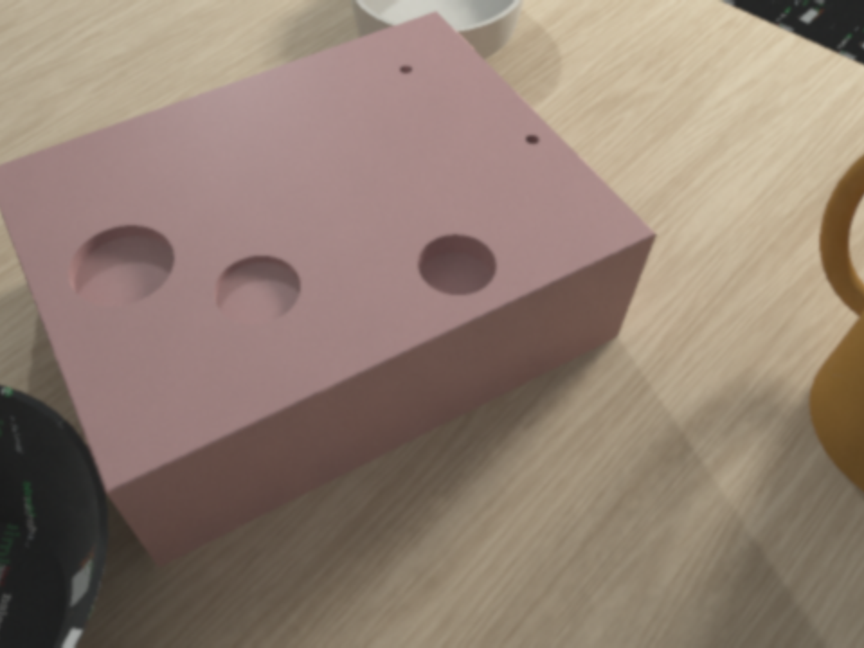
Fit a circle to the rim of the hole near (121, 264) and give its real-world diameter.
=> 3.5 cm
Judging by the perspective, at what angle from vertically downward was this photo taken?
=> 35 deg
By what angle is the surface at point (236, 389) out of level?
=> 0 deg
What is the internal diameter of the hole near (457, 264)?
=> 2.6 cm
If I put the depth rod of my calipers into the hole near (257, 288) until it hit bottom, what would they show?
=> 0.4 cm
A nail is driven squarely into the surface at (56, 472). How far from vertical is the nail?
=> 63 deg
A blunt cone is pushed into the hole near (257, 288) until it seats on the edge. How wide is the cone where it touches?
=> 2.8 cm
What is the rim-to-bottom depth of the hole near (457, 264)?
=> 0.9 cm
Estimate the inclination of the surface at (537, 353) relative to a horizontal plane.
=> 90 deg
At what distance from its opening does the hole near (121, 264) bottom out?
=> 0.6 cm
